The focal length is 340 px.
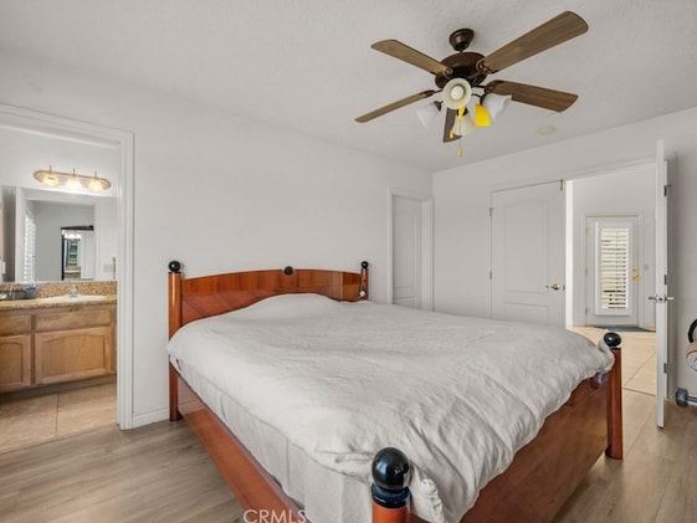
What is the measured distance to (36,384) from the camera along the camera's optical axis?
293 cm

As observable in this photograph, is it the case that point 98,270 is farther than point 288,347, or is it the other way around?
point 98,270

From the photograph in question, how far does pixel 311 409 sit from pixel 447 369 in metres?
0.56

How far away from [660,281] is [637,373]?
1.71m

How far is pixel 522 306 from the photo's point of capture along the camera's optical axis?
12.7ft

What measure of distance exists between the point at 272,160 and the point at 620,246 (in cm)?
643

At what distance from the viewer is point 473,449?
932 mm

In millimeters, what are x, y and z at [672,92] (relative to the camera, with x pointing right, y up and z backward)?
(2376, 1239, -2476)

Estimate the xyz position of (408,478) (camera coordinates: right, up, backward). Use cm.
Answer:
(13, -48, -74)

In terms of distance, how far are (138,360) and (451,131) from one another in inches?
104

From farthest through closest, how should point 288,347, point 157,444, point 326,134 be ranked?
point 326,134, point 157,444, point 288,347

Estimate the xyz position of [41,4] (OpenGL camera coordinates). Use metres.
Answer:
(-1.50, 1.26, -1.65)

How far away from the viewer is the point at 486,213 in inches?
163

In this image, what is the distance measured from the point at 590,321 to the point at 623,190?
2.42m

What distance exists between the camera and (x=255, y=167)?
2.96 m

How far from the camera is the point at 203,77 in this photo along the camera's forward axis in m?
2.28

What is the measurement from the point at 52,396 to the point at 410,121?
4.01 meters

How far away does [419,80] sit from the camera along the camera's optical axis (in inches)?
90.1

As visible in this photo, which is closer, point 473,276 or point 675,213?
point 675,213

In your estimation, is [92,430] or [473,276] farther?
[473,276]

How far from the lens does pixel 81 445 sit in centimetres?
215

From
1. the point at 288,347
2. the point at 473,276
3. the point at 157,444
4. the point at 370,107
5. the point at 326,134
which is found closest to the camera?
the point at 288,347

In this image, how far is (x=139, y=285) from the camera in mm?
2387
